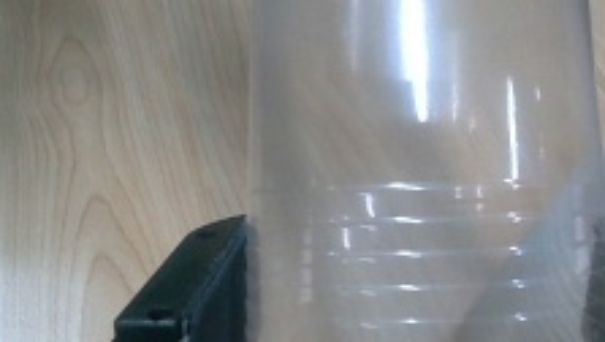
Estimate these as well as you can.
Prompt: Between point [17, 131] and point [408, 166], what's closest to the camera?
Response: Point [408, 166]

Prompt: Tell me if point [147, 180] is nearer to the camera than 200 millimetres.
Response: No

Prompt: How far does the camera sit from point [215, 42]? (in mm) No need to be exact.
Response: About 317 millimetres

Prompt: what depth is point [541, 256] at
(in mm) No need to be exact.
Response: About 80 millimetres

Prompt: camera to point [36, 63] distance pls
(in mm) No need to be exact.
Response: About 294 millimetres

